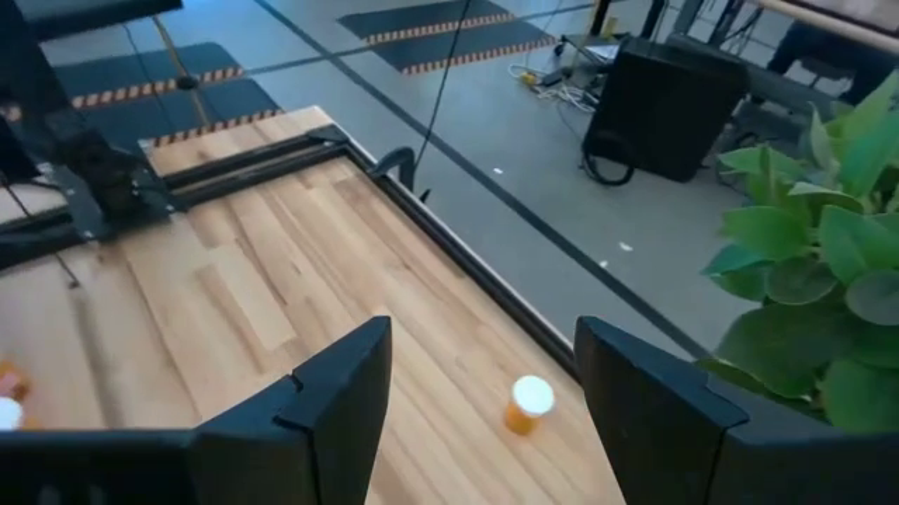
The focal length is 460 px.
Edge to edge, the round white cap near x=531, y=390 spans 4cm.
Seen from the camera, the round white cap near x=531, y=390 lies at a depth of 50cm.
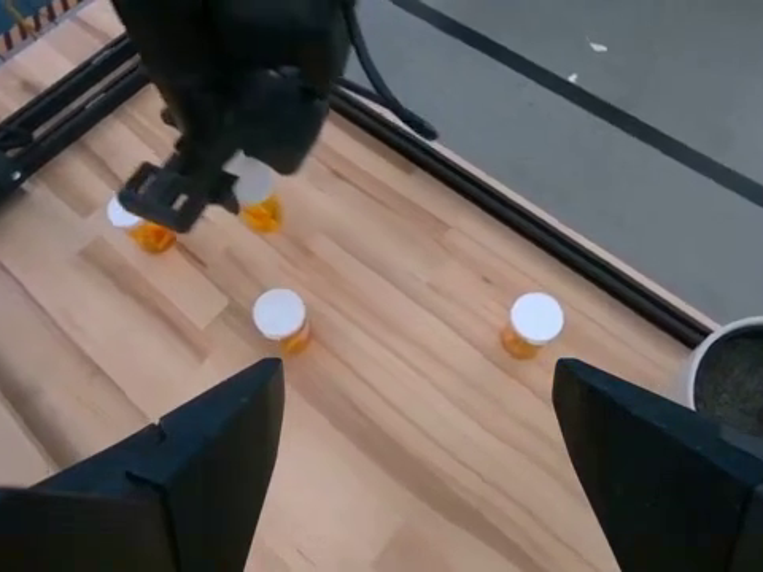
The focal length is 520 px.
Edge to edge, the white cap near x=278, y=307 spans 5cm.
Seen from the camera, the white cap near x=278, y=307 lies at a depth of 46cm.
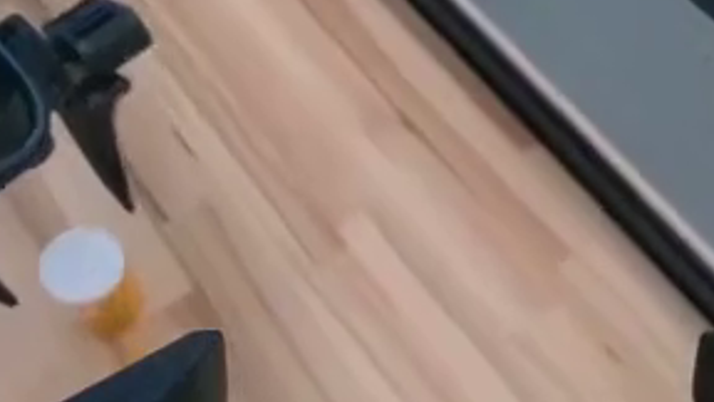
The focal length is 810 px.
Seen from the camera, the round white cap near x=80, y=264 lies at a depth of 44cm.
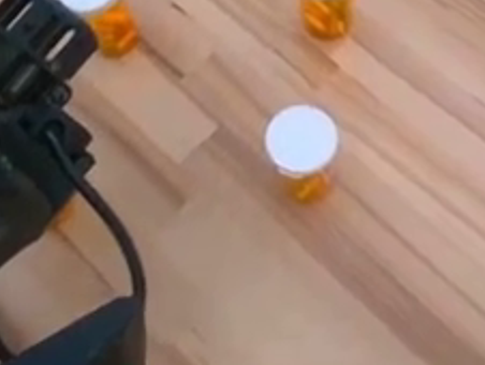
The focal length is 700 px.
Seen from the camera, the round white cap near x=301, y=134 lies at a depth of 43cm.
